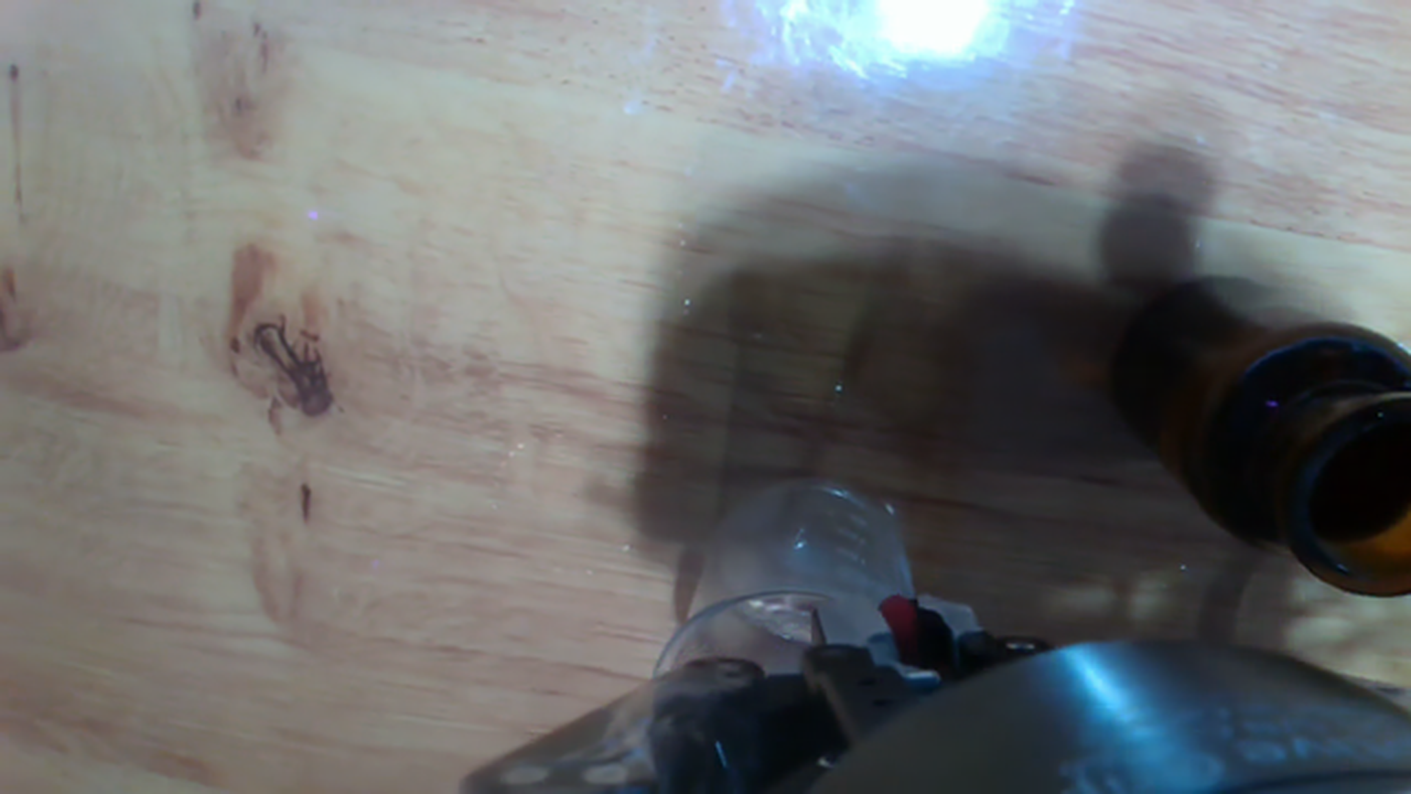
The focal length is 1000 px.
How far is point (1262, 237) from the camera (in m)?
0.284
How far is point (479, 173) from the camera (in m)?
0.303
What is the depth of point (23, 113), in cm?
31.2
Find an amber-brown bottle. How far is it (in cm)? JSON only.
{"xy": [1262, 389], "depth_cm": 21.7}
